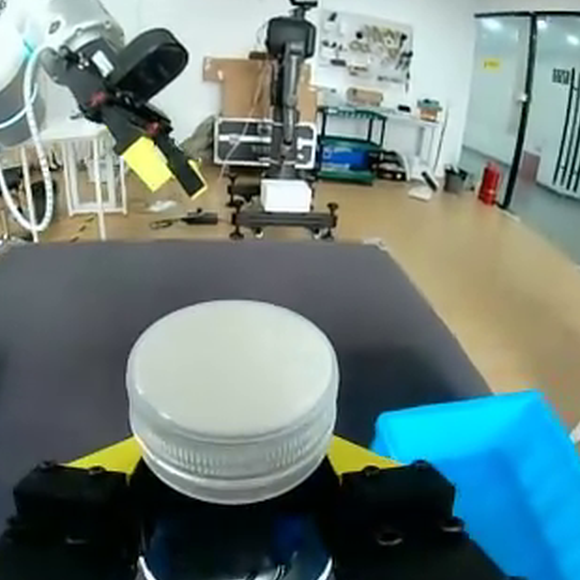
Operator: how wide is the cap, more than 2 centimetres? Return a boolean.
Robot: true
